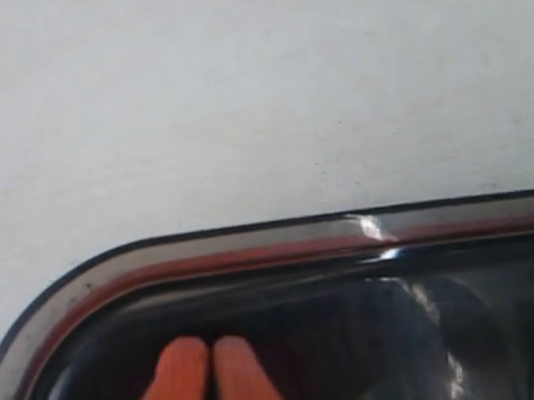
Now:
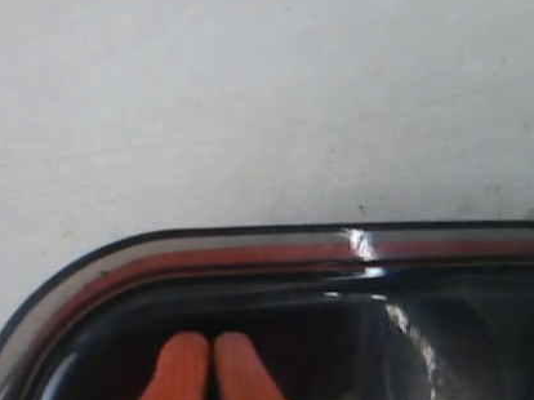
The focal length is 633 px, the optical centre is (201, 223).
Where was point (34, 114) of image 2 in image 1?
[34, 152]
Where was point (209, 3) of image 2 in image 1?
[192, 35]
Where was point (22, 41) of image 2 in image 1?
[20, 87]
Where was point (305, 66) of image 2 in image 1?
[289, 85]
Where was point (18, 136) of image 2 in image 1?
[21, 173]
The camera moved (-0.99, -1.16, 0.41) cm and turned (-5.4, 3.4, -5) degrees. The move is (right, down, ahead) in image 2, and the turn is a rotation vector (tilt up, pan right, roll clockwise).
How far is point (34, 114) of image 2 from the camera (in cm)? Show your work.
In image 1: (34, 152)
Lens distortion: small
Corrected for the turn = (34, 152) rotated by (5.4, -3.4, 5) degrees = (0, 72)
Disparity in y = 72 - 114 = -42 px
Pixels from centre = 72 - 223 = -151 px
Depth = (focal length * move down - pixels from centre * move ahead) / disparity = (633 * (-1.16) - (-151) * 0.41) / (-42) = (-734.28 - (-61.91)) / (-42) = -672.37 / (-42) = 16.0 cm
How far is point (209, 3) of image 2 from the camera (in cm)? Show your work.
In image 1: (192, 35)
Lens distortion: small
Corrected for the turn = (192, 35) rotated by (5.4, -3.4, 5) degrees = (173, -34)
Disparity in y = -34 - 3 = -37 px
Pixels from centre = -34 - 223 = -257 px
Depth = (focal length * move down - pixels from centre * move ahead) / disparity = (633 * (-1.16) - (-257) * 0.41) / (-37) = (-734.28 - (-105.37)) / (-37) = -628.91 / (-37) = 17.0 cm
